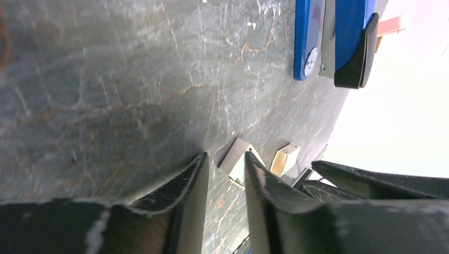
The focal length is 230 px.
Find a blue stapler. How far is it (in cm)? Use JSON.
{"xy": [351, 18], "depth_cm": 16.0}
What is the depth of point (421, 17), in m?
0.579
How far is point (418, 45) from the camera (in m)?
0.594
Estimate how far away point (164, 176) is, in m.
0.126
